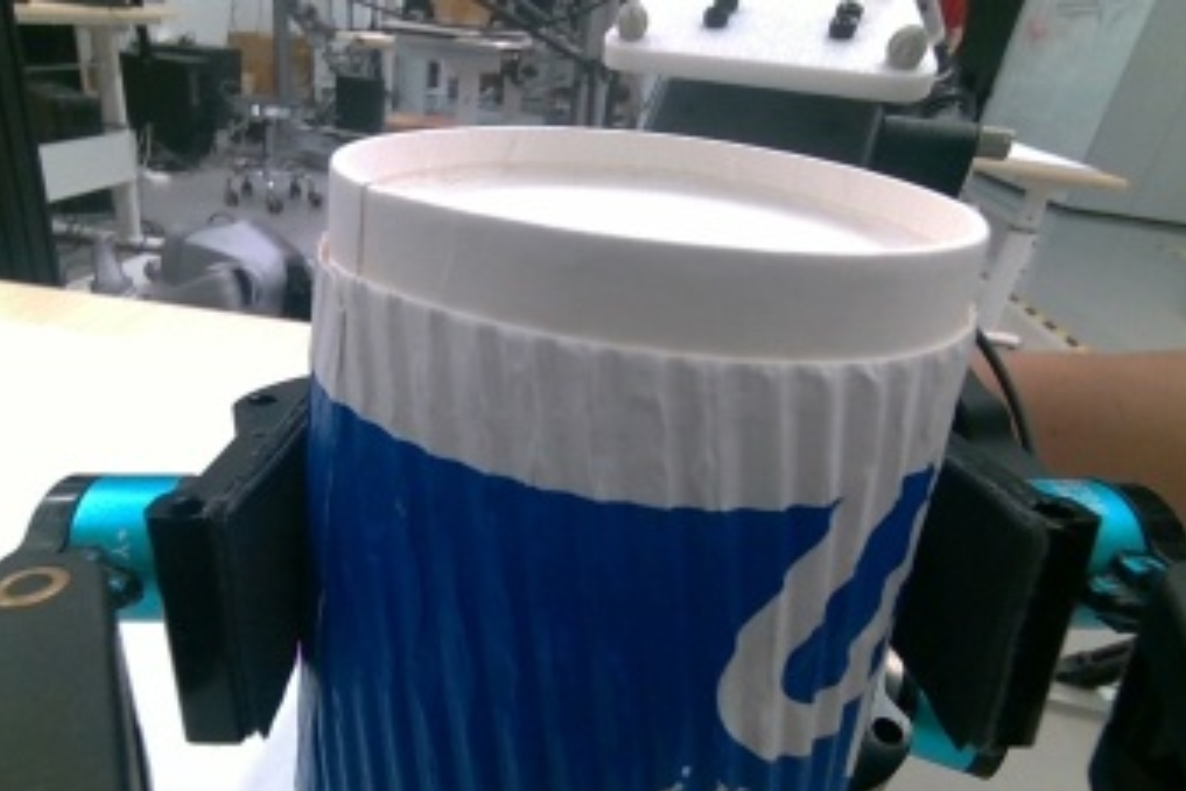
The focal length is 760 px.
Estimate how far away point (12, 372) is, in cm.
43.5
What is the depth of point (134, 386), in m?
0.438
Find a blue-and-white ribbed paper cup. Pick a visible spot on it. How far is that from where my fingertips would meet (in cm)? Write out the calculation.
Where the fingertips would meet: at (575, 469), depth ≈ 11.4 cm
Blue-and-white ribbed paper cup: at (648, 320), depth ≈ 5.6 cm
Forward = object depth - fingertip depth = 5.6 - 11.4 = -5.8 cm
Right of the fingertips ≈ 0.0 cm
Down from the fingertips ≈ -1.5 cm
Total distance = sqrt(forward^2 + right^2 + down^2) = sqrt((-5.8)^2 + 0.0^2 + (-1.5)^2) = 6.0 cm
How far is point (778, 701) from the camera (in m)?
0.068
